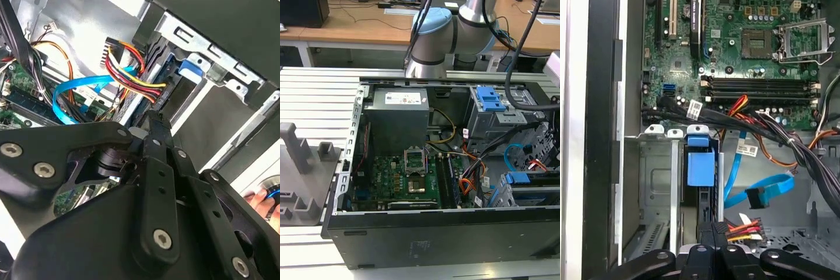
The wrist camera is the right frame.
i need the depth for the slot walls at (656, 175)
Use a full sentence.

The slot walls at (656, 175) sit 34.0 cm from the camera.

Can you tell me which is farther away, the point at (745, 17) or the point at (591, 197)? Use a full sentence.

Between the point at (745, 17) and the point at (591, 197), the one lying at greater depth is the point at (745, 17).

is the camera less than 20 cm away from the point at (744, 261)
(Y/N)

Y

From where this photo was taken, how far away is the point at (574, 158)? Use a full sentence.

The distance from the camera to the point at (574, 158) comes out to 34.6 cm.

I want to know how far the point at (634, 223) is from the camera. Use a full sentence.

In camera coordinates, the point at (634, 223) has a depth of 30.2 cm.

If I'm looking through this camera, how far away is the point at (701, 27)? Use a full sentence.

Measured from the camera, the point at (701, 27) is 26.5 cm away.

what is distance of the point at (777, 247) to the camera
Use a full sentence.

The picture puts the point at (777, 247) at a depth of 30.1 cm.

